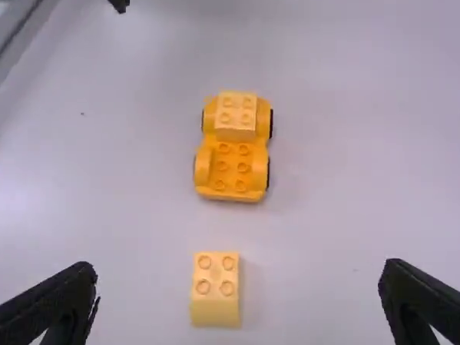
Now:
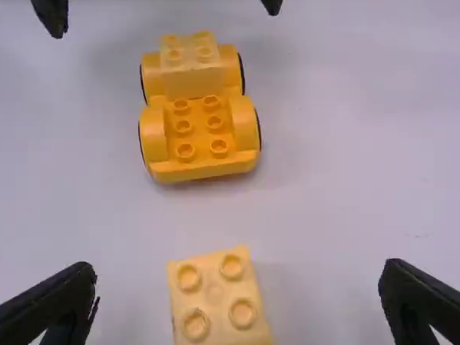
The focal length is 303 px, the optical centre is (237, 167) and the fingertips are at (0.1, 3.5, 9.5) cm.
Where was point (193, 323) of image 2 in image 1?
[202, 285]
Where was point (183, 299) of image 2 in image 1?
[200, 271]
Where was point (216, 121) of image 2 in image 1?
[242, 166]
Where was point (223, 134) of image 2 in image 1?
[245, 176]
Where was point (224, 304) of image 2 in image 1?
[219, 280]
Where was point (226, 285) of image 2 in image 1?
[222, 271]
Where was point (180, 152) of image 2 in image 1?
[216, 184]
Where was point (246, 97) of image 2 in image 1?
[266, 151]
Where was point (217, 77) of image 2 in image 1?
[250, 134]
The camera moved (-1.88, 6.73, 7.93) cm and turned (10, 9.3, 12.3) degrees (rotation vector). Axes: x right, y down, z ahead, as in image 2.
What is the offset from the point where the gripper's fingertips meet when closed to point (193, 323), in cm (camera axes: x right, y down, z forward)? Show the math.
In image 1: (202, 285)
Lens distortion: small
Without the rotation = (202, 285) rotated by (-10, -9.3, -12.3) degrees = (181, 366)
Disparity in y = 366 - 323 = 43 px
Pixels from centre = 366 - 167 = 199 px
Depth = (focal length · move down - pixels from centre · move ahead) / disparity = (303 · 6.73 - 199 · 7.93) / 43 = (2039.19 - 1578.07) / 43 = 461.12 / 43 = 10.7 cm
Right of the camera = (x - centre x) · depth / focal length = (193 - 237) · 10.7 / 303 = -1.6 cm
Down from the camera = (y - centre y) · depth / focal length = (323 - 167) · 10.7 / 303 = 5.5 cm
Offset = (right, down, depth) - fingertips = (-1.6, 5.5, 10.7) - (0.1, 3.5, 9.5) = (-1.7, 2.0, 1.2) cm
Is that point where the fingertips would close? no
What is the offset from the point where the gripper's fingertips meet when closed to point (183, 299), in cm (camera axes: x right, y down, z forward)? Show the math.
In image 1: (200, 271)
Lens distortion: small
Without the rotation = (200, 271) rotated by (-10, -9.3, -12.3) degrees = (176, 350)
Disparity in y = 350 - 299 = 51 px
Pixels from centre = 350 - 167 = 183 px
Depth = (focal length · move down - pixels from centre · move ahead) / disparity = (303 · 6.73 - 183 · 7.93) / 51 = (2039.19 - 1451.19) / 51 = 588 / 51 = 11.5 cm
Right of the camera = (x - centre x) · depth / focal length = (183 - 237) · 11.5 / 303 = -2.0 cm
Down from the camera = (y - centre y) · depth / focal length = (299 - 167) · 11.5 / 303 = 5.0 cm
Offset = (right, down, depth) - fingertips = (-2.0, 5.0, 11.5) - (0.1, 3.5, 9.5) = (-2.1, 1.5, 2.0) cm
Is that point where the fingertips would close? no
